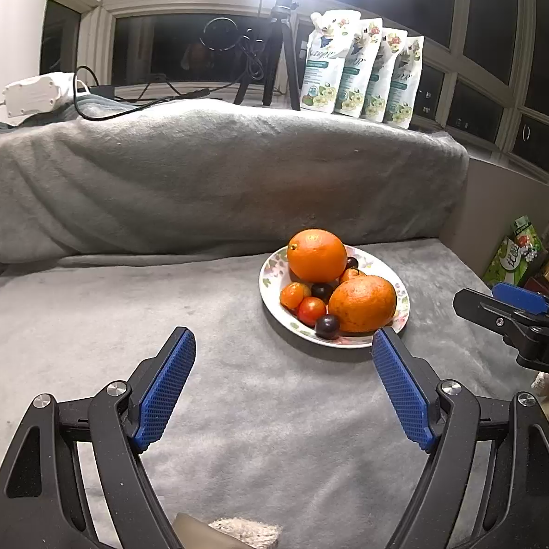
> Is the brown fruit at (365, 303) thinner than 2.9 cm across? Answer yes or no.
No.
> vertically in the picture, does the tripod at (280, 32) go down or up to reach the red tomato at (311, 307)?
Down.
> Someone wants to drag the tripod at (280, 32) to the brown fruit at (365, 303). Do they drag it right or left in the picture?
Right.
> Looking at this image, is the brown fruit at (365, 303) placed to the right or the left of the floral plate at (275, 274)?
Right.
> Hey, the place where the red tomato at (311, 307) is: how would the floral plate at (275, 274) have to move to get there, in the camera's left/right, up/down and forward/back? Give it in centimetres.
Right 3.9 cm, then down 3.2 cm, then back 4.6 cm.
